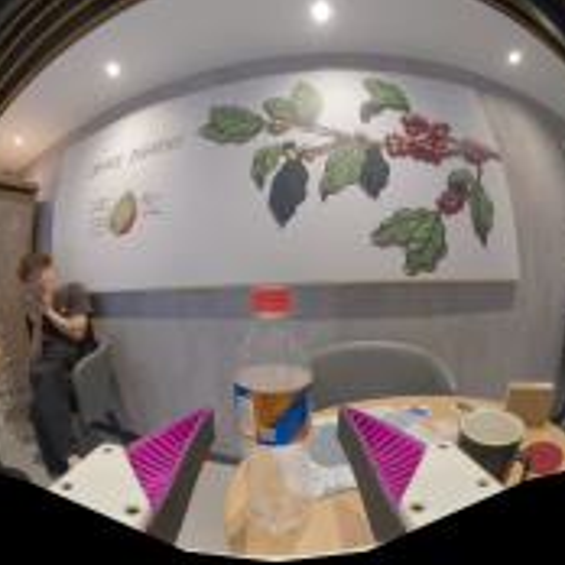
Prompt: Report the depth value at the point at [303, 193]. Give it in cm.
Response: roughly 129.7 centimetres

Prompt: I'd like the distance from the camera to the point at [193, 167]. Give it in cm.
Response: roughly 138.3 centimetres

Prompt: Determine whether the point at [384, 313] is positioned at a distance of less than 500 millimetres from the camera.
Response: no

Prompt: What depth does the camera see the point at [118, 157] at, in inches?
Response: roughly 57.8 inches

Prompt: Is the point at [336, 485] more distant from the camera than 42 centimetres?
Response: no

